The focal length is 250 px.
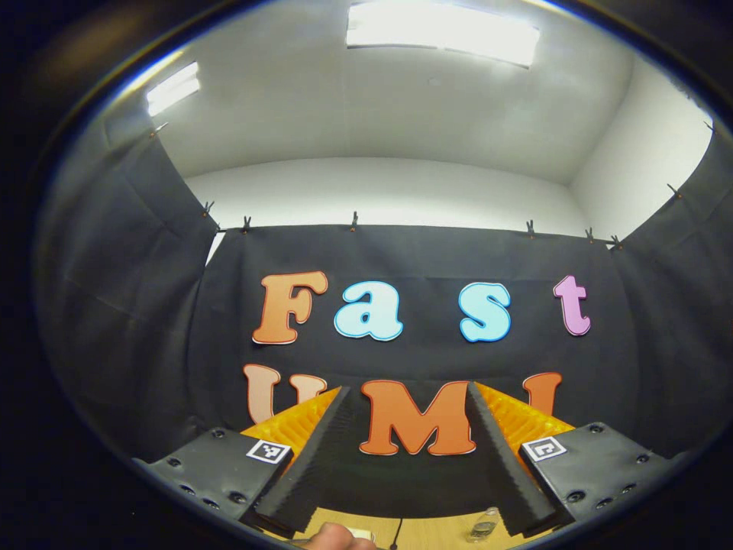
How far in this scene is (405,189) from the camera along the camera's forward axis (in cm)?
79.8

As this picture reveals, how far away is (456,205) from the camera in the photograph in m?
0.72

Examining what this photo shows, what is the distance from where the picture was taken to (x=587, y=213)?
58.4cm

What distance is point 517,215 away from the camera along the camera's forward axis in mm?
652

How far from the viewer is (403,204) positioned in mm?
764

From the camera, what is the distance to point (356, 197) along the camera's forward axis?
82.3 cm
